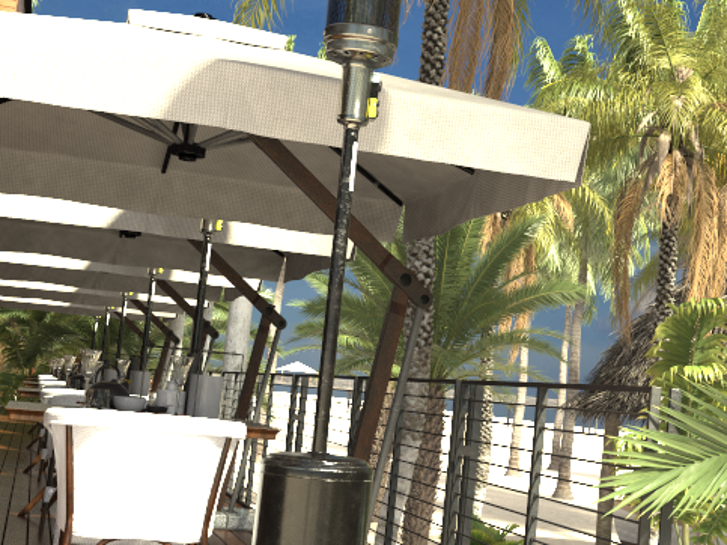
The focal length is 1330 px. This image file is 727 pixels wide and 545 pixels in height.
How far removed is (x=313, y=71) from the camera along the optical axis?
4.42 metres

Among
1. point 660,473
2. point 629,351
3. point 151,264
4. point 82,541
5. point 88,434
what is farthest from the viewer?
point 629,351

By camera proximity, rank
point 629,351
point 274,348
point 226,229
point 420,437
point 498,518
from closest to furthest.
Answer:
1. point 226,229
2. point 274,348
3. point 420,437
4. point 629,351
5. point 498,518

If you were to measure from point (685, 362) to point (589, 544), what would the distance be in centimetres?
1714

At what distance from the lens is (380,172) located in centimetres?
631

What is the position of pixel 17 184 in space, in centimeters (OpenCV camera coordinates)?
(-158, -40, 632)

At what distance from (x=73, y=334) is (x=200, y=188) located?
90.9 ft

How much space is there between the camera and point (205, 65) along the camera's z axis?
414 cm

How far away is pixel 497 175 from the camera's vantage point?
5.33 metres

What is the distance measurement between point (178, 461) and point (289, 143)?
2.40 metres

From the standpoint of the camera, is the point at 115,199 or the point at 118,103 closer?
the point at 118,103

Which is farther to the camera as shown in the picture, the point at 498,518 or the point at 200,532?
the point at 498,518

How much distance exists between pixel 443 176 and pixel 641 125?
1578 cm

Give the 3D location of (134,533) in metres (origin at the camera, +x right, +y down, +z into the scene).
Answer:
(-0.68, 0.78, 4.09)

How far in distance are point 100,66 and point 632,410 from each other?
18693mm

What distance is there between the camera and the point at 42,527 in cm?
730

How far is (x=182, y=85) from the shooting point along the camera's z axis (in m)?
4.11

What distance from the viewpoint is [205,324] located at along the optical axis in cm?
1200

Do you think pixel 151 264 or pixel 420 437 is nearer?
pixel 151 264

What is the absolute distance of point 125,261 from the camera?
9753mm

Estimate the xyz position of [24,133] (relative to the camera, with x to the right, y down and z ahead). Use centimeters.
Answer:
(-151, -62, 616)

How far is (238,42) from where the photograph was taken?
16.8ft

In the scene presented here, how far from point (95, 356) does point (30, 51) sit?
1.61 m
